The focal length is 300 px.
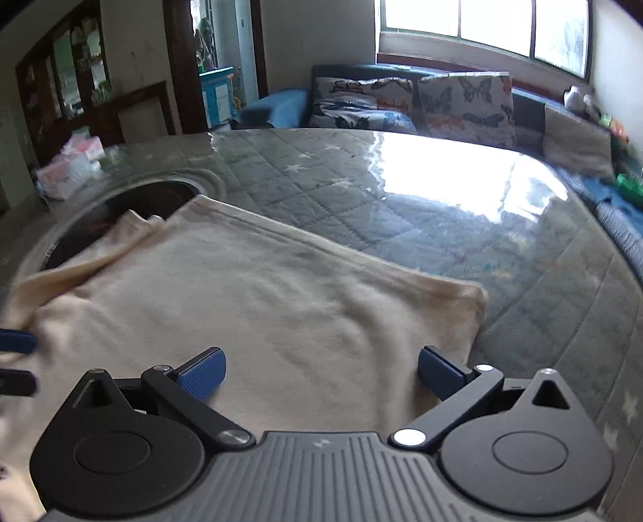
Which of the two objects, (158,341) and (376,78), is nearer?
(158,341)

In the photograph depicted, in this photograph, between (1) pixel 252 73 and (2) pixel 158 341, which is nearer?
(2) pixel 158 341

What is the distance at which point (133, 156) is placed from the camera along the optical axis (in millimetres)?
483

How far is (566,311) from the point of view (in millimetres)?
171

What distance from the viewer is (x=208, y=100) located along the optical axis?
98.07 inches

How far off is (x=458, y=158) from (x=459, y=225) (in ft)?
0.623

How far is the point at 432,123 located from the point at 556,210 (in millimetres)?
1486

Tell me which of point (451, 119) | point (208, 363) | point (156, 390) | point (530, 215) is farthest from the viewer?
point (451, 119)

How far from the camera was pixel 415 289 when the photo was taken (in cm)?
19.2

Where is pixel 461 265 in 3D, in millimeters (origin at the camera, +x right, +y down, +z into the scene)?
(107, -11, 212)

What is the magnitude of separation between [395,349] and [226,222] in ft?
0.608

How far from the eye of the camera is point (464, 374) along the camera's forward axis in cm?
9.7

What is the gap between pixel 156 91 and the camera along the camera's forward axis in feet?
5.934

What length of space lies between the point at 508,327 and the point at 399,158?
0.916 ft

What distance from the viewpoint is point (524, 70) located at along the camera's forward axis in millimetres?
1561

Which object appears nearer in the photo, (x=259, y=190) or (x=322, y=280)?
(x=322, y=280)

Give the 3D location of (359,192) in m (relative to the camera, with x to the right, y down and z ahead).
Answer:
(0.038, -0.089, 0.296)

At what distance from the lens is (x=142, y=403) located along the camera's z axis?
3.06 inches

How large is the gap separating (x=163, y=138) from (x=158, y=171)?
9.15 inches

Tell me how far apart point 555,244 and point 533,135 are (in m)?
1.814

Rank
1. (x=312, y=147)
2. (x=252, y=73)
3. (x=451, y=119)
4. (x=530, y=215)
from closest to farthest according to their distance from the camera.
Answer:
(x=530, y=215)
(x=312, y=147)
(x=451, y=119)
(x=252, y=73)

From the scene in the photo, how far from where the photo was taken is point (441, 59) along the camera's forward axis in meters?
1.759

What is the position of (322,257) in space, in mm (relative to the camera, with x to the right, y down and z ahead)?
(1, -16, 215)
